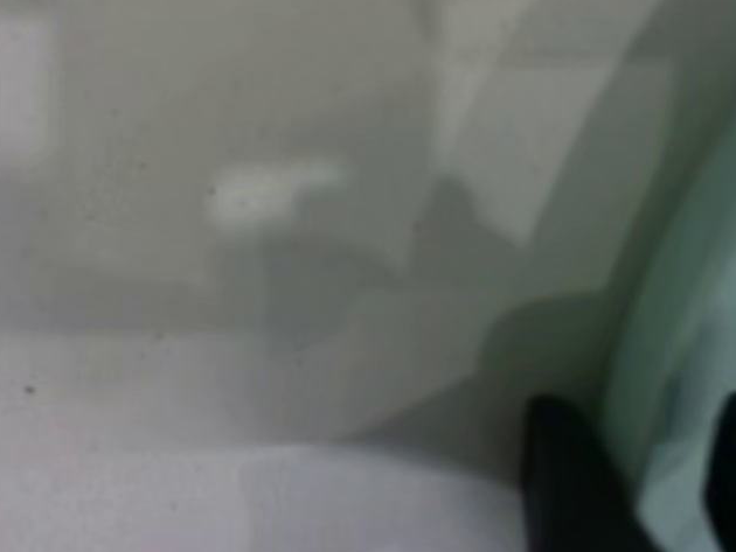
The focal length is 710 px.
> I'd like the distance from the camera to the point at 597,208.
around 0.111 m
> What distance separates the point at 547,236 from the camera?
around 0.111 m
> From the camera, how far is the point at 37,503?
around 0.103 m
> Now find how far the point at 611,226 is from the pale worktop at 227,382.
around 0.064 m
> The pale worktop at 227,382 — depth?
around 0.105 m
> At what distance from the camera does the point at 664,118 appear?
around 0.108 m
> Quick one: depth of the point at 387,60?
around 0.095 m
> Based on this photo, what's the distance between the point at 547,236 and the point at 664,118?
around 0.024 m
